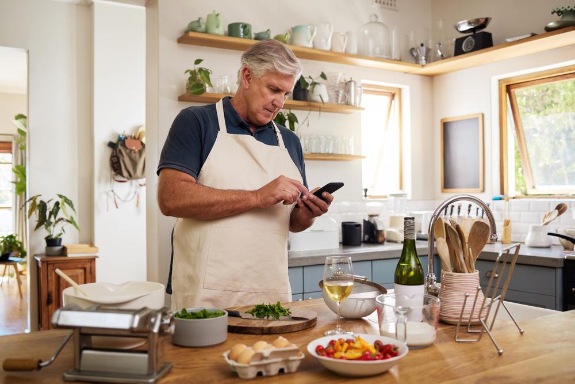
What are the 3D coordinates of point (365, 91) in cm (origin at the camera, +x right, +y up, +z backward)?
(71, 91, -491)

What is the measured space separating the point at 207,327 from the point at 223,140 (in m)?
0.99

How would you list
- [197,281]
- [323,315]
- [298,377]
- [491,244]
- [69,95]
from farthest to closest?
[69,95] → [491,244] → [197,281] → [323,315] → [298,377]

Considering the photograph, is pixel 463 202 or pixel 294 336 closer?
pixel 294 336

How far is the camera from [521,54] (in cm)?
429

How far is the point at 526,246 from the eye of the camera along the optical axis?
13.3 ft

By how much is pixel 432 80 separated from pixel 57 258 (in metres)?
3.80

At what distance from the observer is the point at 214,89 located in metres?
3.74

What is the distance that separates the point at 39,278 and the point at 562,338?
4572 millimetres

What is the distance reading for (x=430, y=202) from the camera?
5.13 metres

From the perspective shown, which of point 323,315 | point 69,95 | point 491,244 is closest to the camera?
point 323,315

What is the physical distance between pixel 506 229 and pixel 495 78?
1.29 metres

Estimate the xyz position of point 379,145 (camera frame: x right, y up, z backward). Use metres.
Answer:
(0.88, 0.44, -5.14)

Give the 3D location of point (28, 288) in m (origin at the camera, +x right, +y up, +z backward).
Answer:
(-2.44, -0.91, -5.10)

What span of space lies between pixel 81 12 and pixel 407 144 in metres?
3.46

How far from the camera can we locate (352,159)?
4496 millimetres

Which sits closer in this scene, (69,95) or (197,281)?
(197,281)

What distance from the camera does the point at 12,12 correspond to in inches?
198

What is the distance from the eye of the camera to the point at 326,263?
1.47m

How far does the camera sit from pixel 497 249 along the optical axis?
390cm

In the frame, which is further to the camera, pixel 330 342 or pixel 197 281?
pixel 197 281

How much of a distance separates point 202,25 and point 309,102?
968mm

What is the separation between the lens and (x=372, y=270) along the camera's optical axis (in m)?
3.84
